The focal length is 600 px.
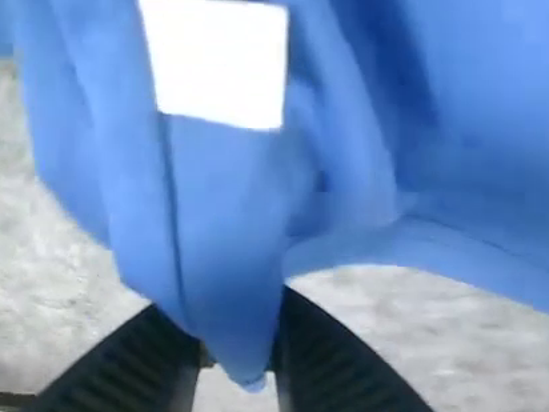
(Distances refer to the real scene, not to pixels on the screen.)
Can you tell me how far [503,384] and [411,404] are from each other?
0.418 ft

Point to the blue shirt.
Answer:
(244, 139)

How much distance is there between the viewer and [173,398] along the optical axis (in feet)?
0.322

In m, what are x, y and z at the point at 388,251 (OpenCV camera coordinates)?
(0.031, 0.012, 0.165)

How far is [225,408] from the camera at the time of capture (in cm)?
23.5

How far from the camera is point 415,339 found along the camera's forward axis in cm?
19.5

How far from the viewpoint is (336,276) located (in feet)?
0.595

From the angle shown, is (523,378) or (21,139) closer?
(21,139)

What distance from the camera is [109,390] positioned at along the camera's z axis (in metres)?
0.095

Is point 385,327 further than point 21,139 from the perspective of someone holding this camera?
Yes

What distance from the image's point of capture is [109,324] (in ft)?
0.695

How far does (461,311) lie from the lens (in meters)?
0.184

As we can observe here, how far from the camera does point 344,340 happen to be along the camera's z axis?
0.359 ft

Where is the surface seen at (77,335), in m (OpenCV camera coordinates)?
(-0.071, 0.046, 0.218)

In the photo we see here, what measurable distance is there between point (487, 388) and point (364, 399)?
0.425 feet

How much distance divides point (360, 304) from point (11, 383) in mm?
149

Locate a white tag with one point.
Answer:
(217, 59)

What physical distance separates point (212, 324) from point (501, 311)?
0.335 feet
